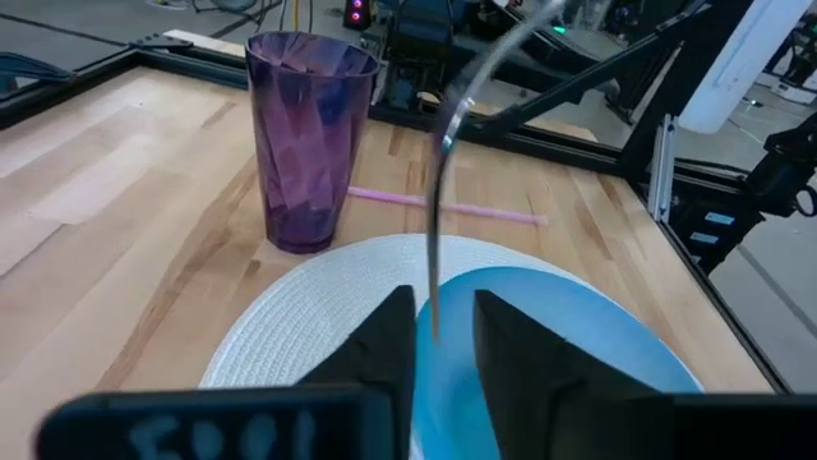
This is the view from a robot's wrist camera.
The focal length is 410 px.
Operator: Calculate the end-effector-frame translation, excluding approach, that aligns the gripper with the purple tumbler. Round it. Write numbers in words.
Robot: left: three inches; up: one inch
Operator: Could you estimate how far the purple tumbler is from the camera? Round it. Write numbers in words.
Robot: eleven inches
